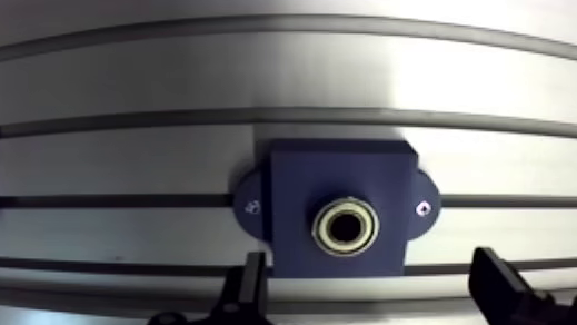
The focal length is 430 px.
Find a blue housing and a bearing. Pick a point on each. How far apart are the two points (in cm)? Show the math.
Blue housing: at (305, 177), depth ≈ 21.3 cm
Bearing: at (346, 225), depth ≈ 22.2 cm
Offset in the image plane ≈ 3.2 cm
Depth offset = 22.2 - 21.3 = 0.9 cm
Distance = √(offset in the image plane² + depth offset²) = √(3.2² + 0.9²) = 3.3 cm
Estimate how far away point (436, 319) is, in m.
0.276
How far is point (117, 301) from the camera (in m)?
0.278
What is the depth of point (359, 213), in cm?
21.4
